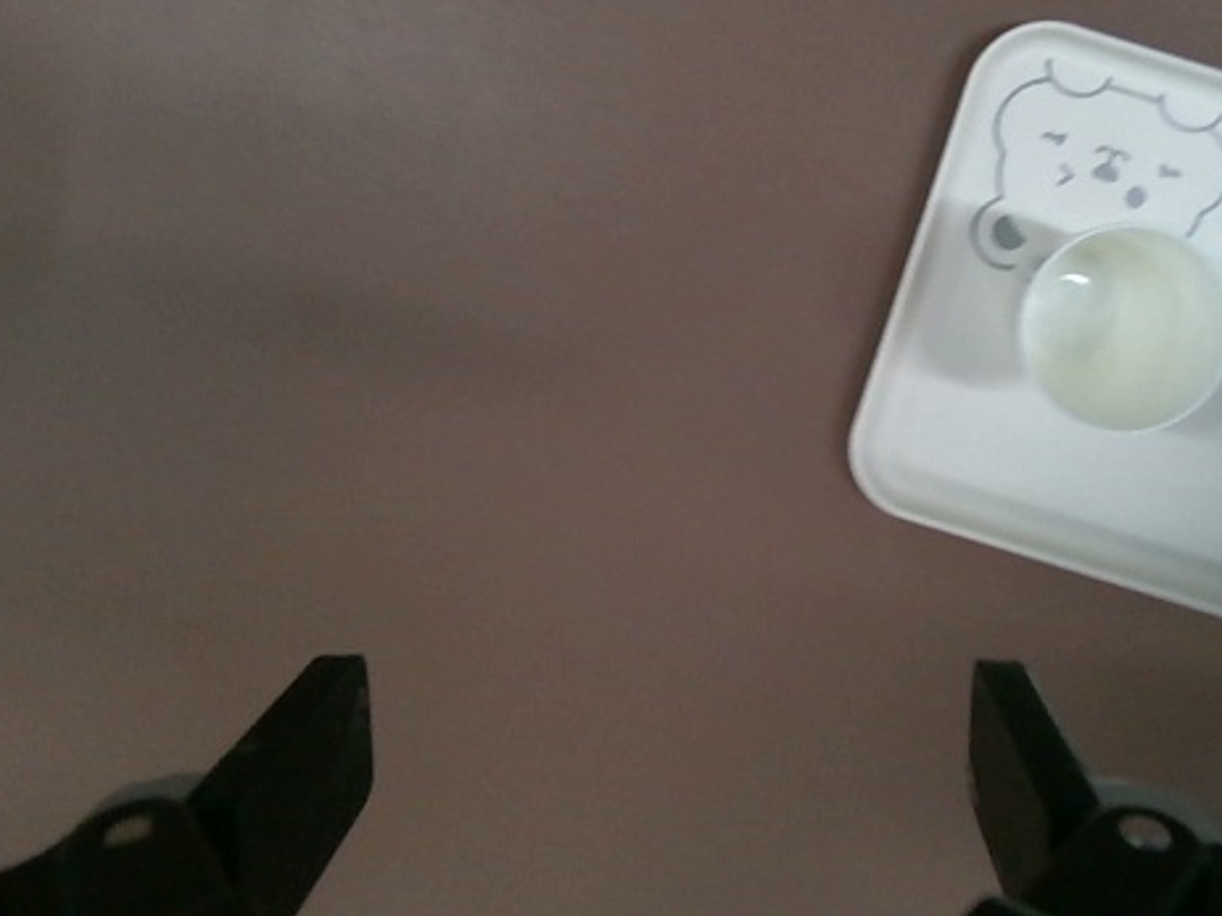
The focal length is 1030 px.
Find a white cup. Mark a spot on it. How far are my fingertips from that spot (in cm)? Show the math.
Where the fingertips would meet: at (670, 715), depth ≈ 16.4 cm
White cup: at (1128, 318), depth ≈ 44.5 cm
Forward = object depth - fingertip depth = 44.5 - 16.4 = 28.1 cm
Right of the fingertips ≈ 18.2 cm
Down from the fingertips ≈ -6.7 cm
Distance = sqrt(forward^2 + right^2 + down^2) = sqrt(28.1^2 + 18.2^2 + (-6.7)^2) = 34.1 cm
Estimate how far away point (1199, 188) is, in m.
0.435
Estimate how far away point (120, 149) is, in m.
0.467
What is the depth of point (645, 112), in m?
0.449
